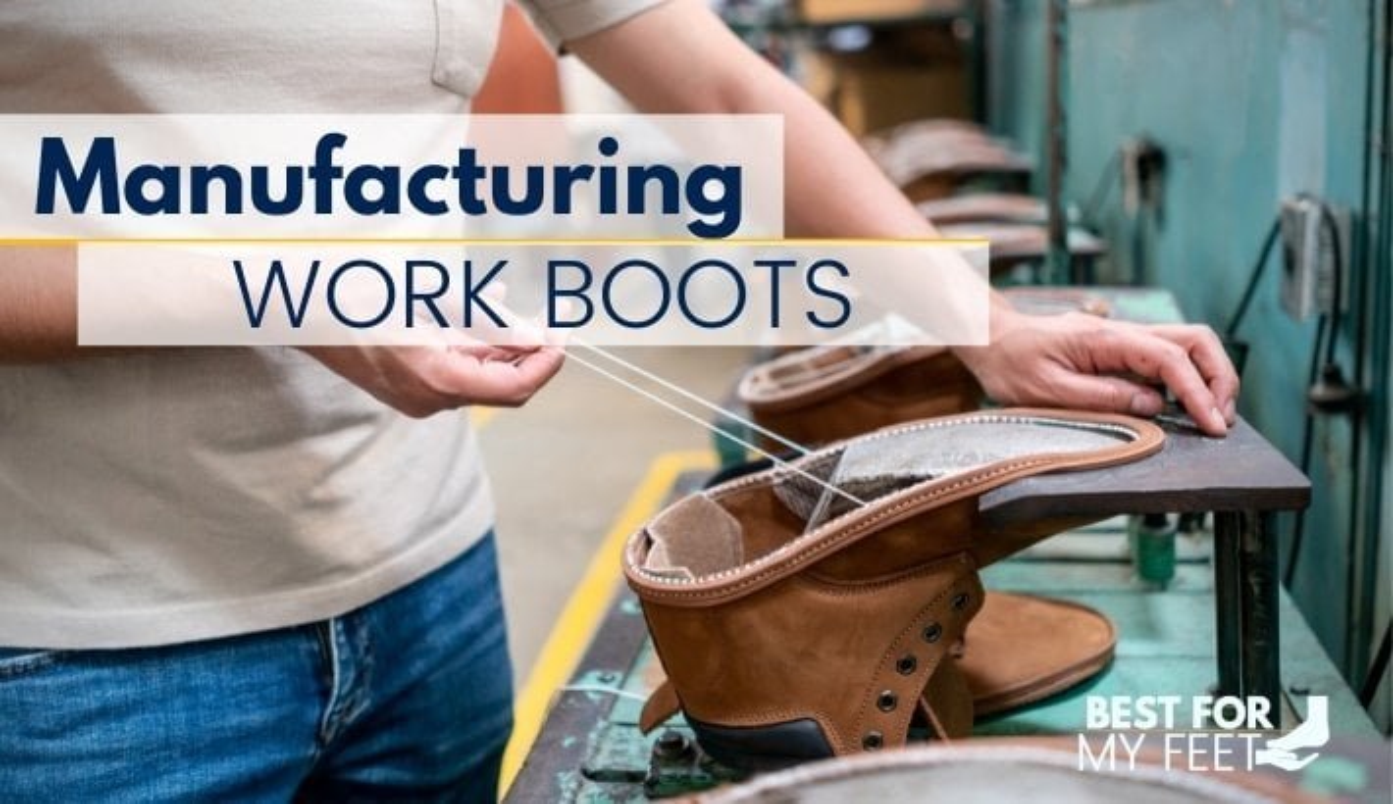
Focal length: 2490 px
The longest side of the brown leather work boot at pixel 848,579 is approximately 0.3 m.
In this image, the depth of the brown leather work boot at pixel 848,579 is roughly 1.4 m.
